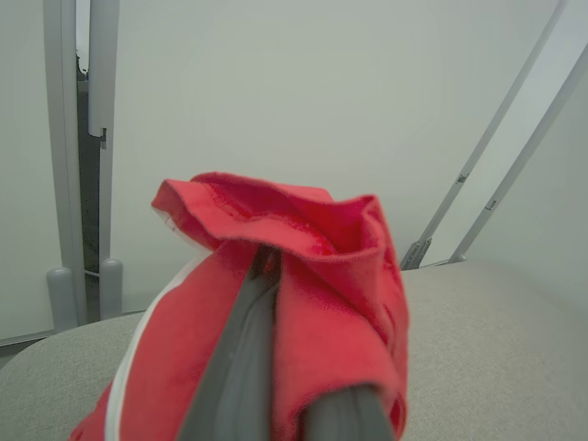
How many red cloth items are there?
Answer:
There is one red cloth item.
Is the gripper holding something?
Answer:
Yes, it is.
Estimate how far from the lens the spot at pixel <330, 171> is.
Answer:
Looks like 689 mm.
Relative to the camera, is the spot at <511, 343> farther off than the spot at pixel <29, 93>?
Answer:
Yes.
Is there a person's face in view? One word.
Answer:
No
